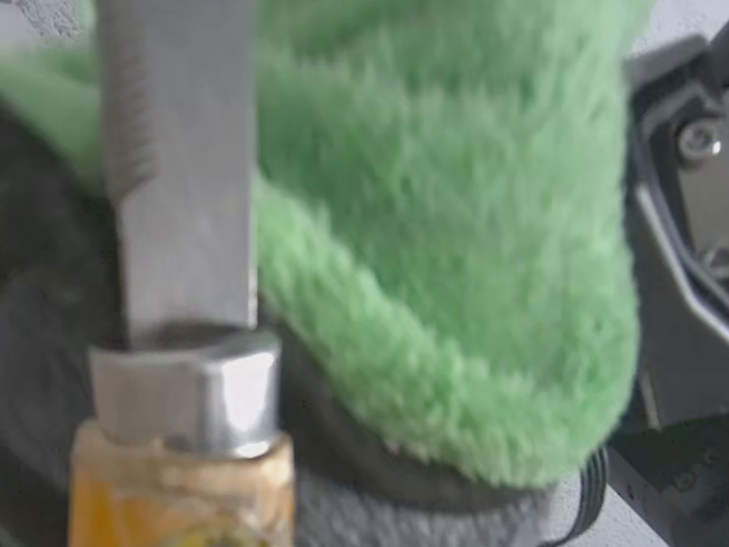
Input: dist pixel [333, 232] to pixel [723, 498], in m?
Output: 0.271 meters
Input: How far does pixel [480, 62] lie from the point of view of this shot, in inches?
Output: 3.6 inches
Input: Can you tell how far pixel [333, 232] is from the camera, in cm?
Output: 8.6 centimeters
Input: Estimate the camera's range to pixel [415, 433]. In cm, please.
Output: 8.6 centimeters
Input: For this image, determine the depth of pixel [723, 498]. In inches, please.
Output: 12.2 inches
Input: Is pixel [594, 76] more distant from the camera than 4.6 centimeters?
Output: yep
